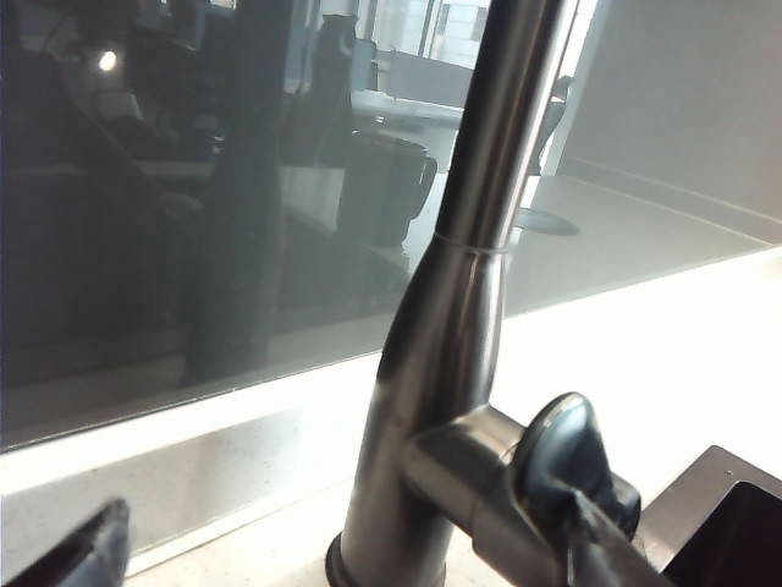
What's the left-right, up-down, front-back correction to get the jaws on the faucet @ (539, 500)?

Right by 3.3 centimeters, up by 0.1 centimeters, forward by 0.3 centimeters

